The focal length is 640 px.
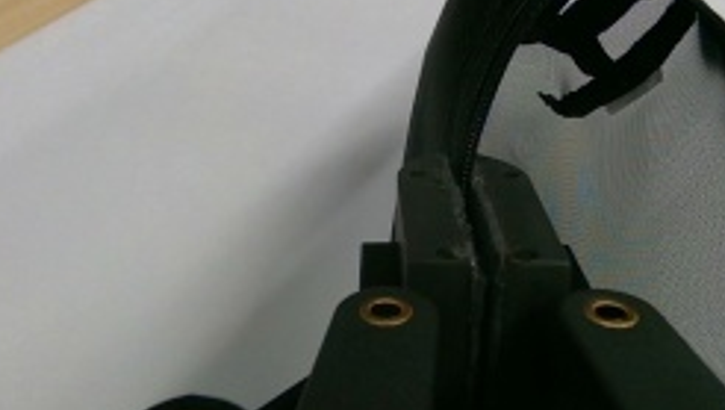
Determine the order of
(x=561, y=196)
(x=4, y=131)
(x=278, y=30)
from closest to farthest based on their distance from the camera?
(x=561, y=196) → (x=4, y=131) → (x=278, y=30)

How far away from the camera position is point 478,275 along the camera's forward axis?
8.3 cm

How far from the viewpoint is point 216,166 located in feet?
0.791

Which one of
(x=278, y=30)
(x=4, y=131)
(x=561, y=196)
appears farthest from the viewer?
(x=278, y=30)

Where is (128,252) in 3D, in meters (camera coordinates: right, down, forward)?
(-0.078, 0.015, 0.220)

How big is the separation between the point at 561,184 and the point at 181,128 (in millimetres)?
144

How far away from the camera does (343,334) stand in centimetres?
7.0

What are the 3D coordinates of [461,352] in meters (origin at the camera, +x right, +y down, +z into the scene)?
(0.013, 0.019, 0.083)

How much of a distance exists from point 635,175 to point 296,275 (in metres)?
0.123

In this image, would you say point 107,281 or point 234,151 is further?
point 234,151

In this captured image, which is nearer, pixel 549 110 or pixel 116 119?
pixel 549 110

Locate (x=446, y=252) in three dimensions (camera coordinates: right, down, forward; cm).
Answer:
(1.1, 0.6, 8.3)

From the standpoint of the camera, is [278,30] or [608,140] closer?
[608,140]

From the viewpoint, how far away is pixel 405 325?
0.071m

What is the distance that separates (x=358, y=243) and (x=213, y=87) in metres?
0.092

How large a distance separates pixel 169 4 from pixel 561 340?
0.859 feet

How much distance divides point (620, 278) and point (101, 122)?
0.195 m

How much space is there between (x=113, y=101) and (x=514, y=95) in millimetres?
154

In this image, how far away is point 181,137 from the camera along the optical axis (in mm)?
247

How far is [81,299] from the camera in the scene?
21.0 cm

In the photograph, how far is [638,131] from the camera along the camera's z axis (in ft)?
0.750

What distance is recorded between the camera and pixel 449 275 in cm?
8.1

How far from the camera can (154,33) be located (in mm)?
275
